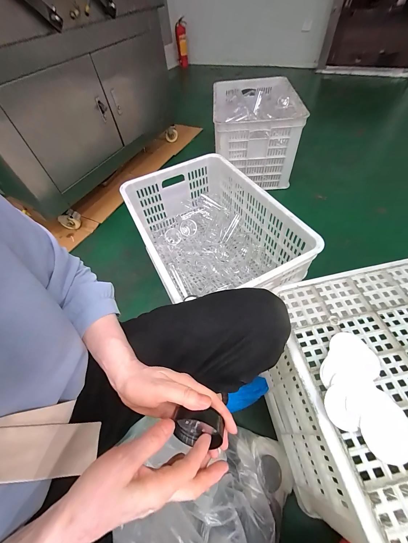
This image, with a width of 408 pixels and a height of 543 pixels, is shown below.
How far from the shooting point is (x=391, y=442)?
300mm

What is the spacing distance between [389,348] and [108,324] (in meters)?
0.47

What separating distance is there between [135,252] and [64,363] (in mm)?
781

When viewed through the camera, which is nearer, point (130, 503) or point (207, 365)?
point (130, 503)

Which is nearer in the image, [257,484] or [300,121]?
[257,484]

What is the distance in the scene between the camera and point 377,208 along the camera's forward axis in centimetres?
144.6

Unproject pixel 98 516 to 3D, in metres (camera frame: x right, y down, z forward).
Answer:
(-0.093, 0.215, 0.192)

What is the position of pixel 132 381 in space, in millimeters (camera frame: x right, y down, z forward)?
(-90, 138, 274)

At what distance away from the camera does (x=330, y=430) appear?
319 mm

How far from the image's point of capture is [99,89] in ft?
3.14

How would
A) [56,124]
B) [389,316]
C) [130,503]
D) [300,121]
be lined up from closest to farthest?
[130,503] < [389,316] < [300,121] < [56,124]

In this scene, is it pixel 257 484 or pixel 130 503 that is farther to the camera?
pixel 257 484

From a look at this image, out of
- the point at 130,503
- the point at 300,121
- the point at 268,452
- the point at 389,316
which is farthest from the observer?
the point at 300,121

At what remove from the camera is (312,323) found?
0.41m

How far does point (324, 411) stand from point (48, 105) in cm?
140.1

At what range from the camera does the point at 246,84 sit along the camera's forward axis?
1164 millimetres

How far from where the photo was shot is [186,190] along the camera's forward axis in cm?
91.6

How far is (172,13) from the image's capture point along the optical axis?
6.102ft

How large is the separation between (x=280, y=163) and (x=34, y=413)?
3.968 ft

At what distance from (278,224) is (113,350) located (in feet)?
1.92

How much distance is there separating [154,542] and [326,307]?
1.505 feet

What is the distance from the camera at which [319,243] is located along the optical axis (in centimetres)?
55.2

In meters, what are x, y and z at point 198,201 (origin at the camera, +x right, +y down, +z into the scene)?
(-0.025, -0.309, 0.967)
